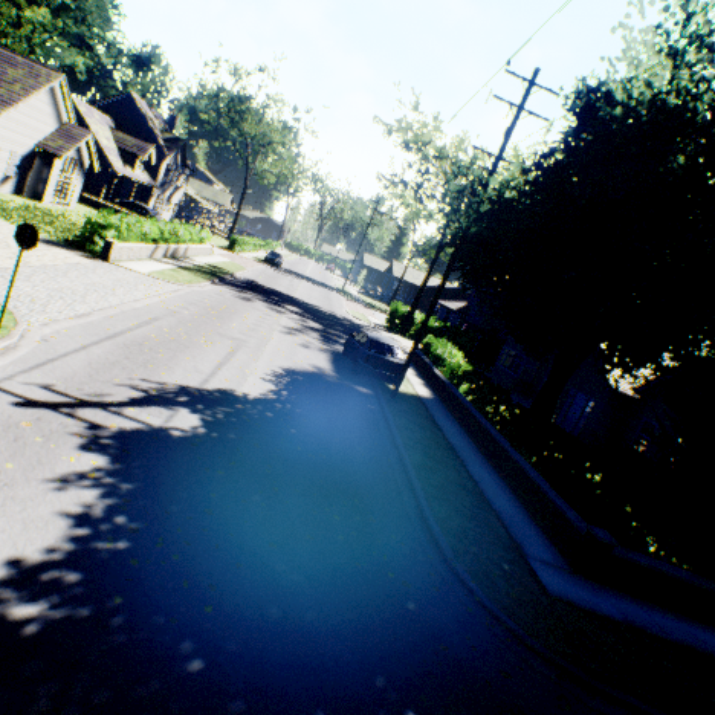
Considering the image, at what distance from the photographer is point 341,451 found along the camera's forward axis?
37.6ft

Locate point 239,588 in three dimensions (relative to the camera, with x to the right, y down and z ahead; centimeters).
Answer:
(-143, 276, 594)

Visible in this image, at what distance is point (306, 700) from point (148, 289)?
1708 cm

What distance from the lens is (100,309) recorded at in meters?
13.9

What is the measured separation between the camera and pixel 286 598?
615cm

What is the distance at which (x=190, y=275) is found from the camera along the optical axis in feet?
84.2

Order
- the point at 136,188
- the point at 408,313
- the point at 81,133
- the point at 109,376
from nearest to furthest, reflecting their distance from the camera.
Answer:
the point at 109,376
the point at 81,133
the point at 408,313
the point at 136,188

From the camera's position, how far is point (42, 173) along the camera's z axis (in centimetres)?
2917

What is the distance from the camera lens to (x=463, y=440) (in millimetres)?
16440

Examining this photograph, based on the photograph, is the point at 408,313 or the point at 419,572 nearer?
the point at 419,572

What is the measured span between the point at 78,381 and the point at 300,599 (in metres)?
6.13

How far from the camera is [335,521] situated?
8.36m

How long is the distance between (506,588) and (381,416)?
7.61 meters

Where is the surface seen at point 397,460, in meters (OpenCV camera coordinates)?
(1.00, 2.56, 12.46)

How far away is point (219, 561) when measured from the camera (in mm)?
6239

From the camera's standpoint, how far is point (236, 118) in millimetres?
60330

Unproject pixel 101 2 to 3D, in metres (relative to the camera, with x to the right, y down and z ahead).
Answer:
(-37.67, -52.31, 67.67)

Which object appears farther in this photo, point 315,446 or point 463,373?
point 463,373

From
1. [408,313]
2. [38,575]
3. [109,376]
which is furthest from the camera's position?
[408,313]

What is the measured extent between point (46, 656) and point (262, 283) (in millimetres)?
33409

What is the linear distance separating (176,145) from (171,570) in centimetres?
5373

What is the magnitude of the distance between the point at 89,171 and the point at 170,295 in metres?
28.6

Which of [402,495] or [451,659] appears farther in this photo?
[402,495]
